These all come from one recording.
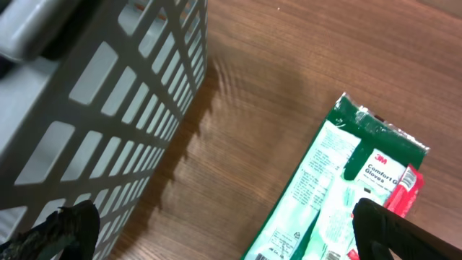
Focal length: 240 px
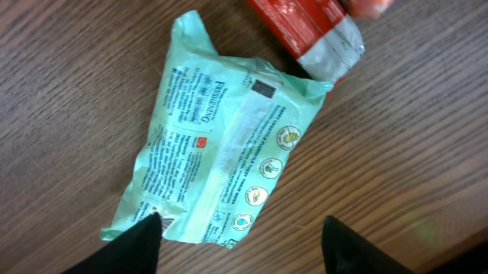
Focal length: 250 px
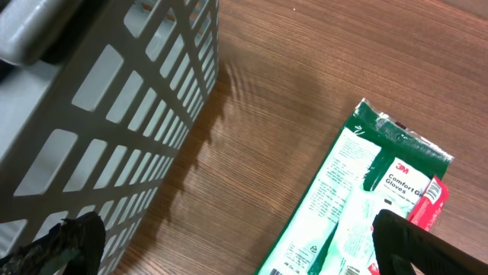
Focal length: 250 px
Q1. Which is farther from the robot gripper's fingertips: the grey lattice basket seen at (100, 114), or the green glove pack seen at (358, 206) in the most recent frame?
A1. the green glove pack

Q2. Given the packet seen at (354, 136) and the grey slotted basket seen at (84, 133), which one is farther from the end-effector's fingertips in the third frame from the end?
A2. the packet

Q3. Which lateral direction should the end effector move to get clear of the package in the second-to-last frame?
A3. left

